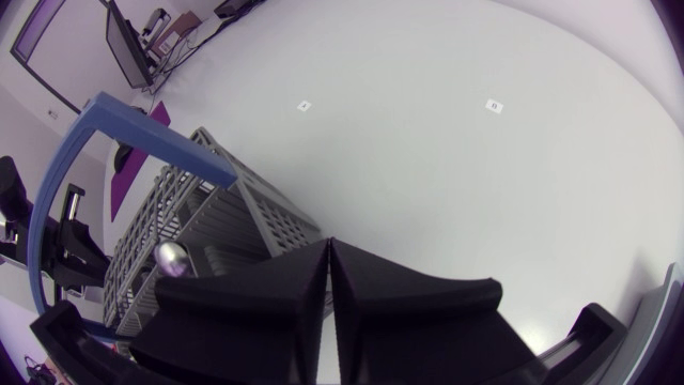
The estimated depth of the point at column 203, row 57 from the camera is 63 cm.
The estimated depth of the point at column 150, row 82 from the camera is 61 cm.
The estimated depth of the point at column 339, row 141 from the camera is 26 cm.
The estimated depth of the point at column 264, row 112 from the camera is 34 cm.
